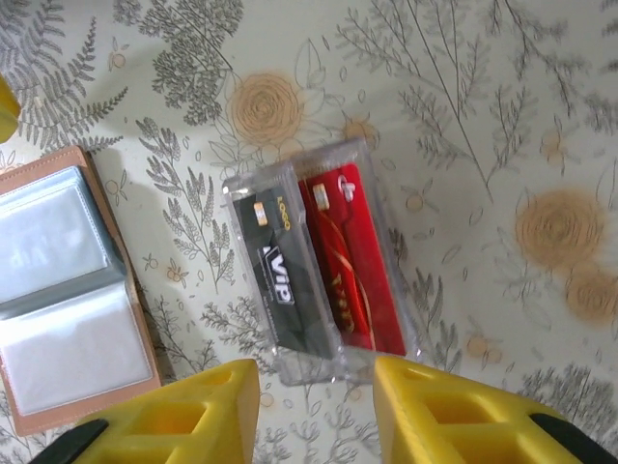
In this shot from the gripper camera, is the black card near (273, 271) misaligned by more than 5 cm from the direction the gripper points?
No.
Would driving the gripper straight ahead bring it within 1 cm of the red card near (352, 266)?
No.
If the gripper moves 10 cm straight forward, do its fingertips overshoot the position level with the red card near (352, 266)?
Yes.
